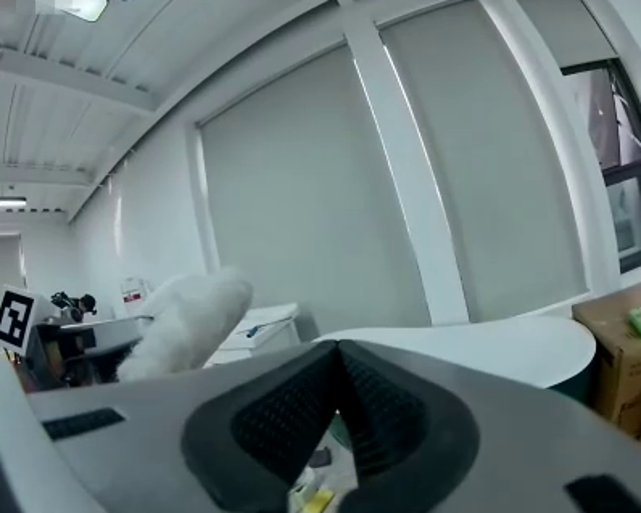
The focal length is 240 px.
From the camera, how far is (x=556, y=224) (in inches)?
39.23

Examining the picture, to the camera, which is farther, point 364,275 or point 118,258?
point 118,258

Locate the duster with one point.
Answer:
(186, 319)

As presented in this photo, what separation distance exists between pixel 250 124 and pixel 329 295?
1.401m

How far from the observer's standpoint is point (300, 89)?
4.830 ft

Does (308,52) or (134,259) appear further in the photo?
(134,259)

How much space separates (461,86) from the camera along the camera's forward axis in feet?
3.493

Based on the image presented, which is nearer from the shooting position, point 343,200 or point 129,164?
point 343,200

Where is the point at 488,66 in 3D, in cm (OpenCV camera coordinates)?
(99.3, -110.0, 96.8)

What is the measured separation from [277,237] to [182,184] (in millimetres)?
981

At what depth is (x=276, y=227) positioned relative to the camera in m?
1.702

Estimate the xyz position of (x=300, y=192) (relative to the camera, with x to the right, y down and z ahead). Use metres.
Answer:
(-0.139, -0.426, 1.583)

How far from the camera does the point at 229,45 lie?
127.0cm

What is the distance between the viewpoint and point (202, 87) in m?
1.640

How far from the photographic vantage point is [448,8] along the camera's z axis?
95.9 cm

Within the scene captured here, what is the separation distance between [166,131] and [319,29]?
1.638 metres

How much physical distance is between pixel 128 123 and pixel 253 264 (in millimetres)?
1928

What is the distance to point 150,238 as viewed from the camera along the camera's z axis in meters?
2.157
